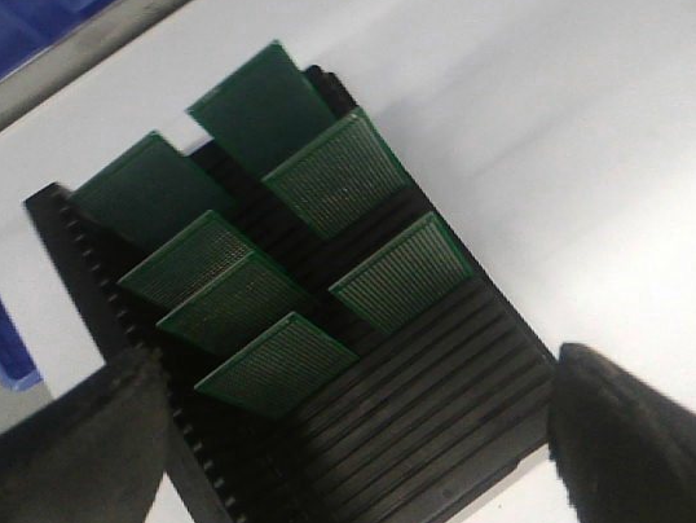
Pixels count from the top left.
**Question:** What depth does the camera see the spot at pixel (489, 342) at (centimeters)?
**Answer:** I'd estimate 34.1 centimeters.

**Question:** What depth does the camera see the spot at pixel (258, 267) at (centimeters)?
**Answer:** I'd estimate 31.1 centimeters.

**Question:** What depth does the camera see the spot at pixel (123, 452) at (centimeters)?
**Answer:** I'd estimate 9.2 centimeters.

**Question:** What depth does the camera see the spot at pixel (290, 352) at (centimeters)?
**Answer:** I'd estimate 31.5 centimeters.

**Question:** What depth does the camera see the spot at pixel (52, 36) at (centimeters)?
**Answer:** I'd estimate 41.9 centimeters.

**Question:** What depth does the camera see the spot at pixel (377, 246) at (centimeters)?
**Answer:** I'd estimate 36.2 centimeters.

